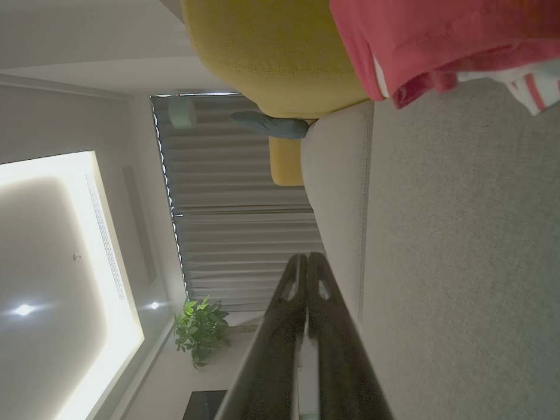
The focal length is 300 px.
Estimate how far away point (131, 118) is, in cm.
350.8
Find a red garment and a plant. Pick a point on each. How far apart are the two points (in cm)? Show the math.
Red garment: at (431, 39), depth ≈ 10.7 cm
Plant: at (201, 323), depth ≈ 361.8 cm
Difference across the image ≈ 172.3 cm
Depth difference = 361.8 − 10.7 = 351.1 cm
Distance = √(difference across the image² + depth difference²) = √(172.3² + 351.1²) = 391.1 cm
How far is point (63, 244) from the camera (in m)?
2.500
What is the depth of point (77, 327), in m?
2.603
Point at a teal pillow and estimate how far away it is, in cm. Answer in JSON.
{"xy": [252, 118], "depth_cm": 182.3}
